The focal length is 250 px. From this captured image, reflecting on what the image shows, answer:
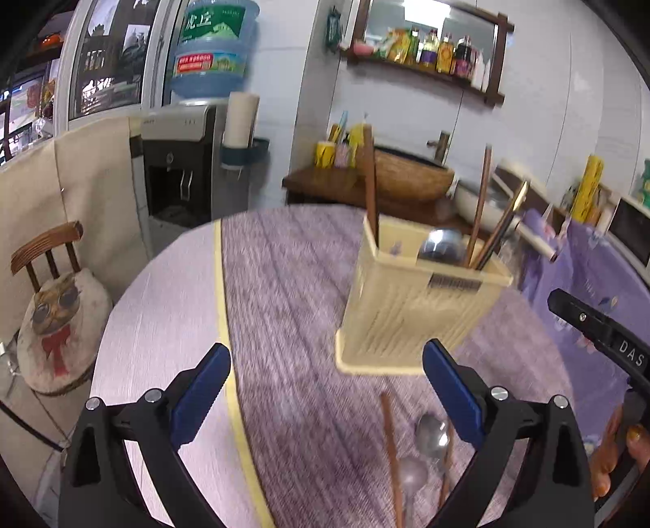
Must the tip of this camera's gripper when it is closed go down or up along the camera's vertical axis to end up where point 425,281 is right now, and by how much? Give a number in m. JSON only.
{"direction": "up", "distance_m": 0.028}

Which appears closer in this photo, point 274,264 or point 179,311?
point 179,311

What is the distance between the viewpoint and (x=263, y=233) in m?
0.465

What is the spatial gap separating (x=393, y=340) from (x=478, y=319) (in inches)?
3.56

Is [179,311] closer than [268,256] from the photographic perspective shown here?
Yes

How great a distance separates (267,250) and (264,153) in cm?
50.1

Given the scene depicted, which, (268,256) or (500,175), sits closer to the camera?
(268,256)

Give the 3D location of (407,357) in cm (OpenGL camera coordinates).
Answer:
(8.9, -9.1, -24.9)

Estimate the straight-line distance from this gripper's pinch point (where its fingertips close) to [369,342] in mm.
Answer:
115

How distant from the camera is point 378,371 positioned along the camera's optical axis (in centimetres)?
26.4

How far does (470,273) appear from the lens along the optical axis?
0.175 metres

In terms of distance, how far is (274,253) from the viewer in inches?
16.43

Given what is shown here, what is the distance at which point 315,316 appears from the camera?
321mm

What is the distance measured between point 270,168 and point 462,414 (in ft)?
3.080

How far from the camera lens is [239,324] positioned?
0.286 m

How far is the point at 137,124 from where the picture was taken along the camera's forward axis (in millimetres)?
548

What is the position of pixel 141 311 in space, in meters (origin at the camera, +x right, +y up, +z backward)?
(-0.244, -0.051, -0.262)

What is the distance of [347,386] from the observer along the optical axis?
24.7cm

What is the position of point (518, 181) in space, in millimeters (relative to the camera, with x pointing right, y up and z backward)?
(775, 368, -730)

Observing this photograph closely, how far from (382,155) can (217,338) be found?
712mm

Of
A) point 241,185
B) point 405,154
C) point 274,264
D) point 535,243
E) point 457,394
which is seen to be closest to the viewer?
point 457,394

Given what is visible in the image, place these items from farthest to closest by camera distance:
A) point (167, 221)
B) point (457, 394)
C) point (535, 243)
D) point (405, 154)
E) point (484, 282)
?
point (405, 154), point (167, 221), point (535, 243), point (484, 282), point (457, 394)

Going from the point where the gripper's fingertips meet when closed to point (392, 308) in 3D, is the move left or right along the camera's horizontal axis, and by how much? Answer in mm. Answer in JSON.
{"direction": "right", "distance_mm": 55}

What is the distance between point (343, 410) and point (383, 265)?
0.504 feet

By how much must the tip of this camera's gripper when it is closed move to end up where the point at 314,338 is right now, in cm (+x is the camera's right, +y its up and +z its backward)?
(-1.4, -4.4, -16.1)

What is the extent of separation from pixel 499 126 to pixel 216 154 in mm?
1211

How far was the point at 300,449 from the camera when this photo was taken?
0.602ft
